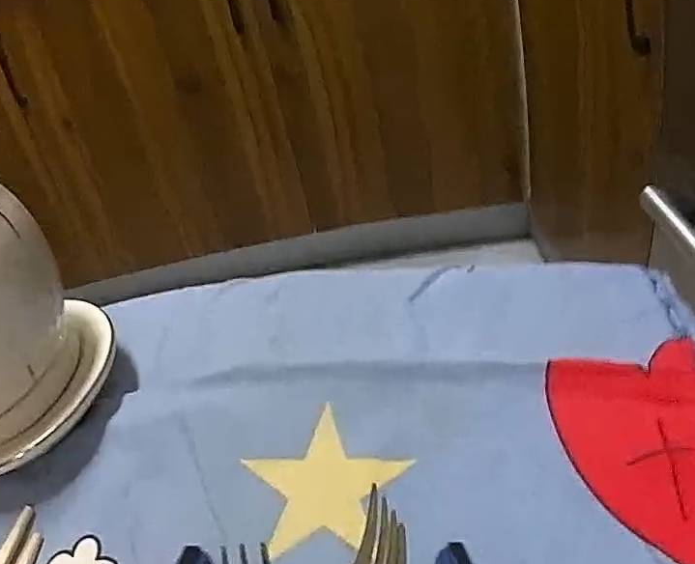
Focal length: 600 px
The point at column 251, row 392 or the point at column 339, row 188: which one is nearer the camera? The point at column 251, row 392.
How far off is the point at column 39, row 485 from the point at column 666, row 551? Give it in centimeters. 21.2 cm.
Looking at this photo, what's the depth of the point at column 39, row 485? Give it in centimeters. 19.1 cm.
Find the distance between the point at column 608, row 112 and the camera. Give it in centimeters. 63.9 cm.
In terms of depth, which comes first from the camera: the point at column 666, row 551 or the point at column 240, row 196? The point at column 666, row 551.
